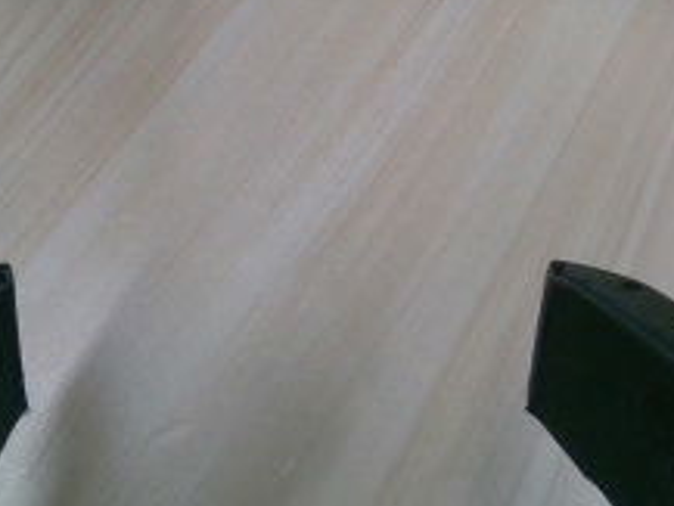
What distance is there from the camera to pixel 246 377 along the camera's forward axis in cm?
13.3

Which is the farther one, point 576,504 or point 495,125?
point 495,125

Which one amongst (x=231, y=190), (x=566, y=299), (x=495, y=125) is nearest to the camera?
(x=566, y=299)

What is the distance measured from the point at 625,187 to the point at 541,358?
0.097 meters

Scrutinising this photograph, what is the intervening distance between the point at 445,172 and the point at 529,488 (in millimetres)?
68

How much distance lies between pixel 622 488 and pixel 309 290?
0.255 feet

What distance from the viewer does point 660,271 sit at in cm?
16.2

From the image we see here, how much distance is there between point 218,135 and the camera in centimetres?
14.9

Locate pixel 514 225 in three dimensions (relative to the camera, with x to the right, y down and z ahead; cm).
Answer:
(3.8, -0.6, 15.7)

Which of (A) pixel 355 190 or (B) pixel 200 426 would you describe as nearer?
(B) pixel 200 426

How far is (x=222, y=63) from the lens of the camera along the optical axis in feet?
0.509

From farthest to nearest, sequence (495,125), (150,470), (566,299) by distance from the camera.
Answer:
(495,125) → (150,470) → (566,299)

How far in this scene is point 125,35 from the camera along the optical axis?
0.152 meters

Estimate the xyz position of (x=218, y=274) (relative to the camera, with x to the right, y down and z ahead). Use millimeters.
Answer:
(-25, 4, 138)

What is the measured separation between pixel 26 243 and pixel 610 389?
10.8 centimetres

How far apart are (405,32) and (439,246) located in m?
0.055

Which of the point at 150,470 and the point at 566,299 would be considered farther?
the point at 150,470

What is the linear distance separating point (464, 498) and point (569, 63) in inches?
4.19

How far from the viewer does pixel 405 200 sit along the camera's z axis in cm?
15.3

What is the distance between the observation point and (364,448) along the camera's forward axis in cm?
13.3

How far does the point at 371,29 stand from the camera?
16.7 cm

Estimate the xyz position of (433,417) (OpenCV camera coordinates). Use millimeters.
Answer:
(18, 33, 139)

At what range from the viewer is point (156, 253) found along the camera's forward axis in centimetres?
13.7
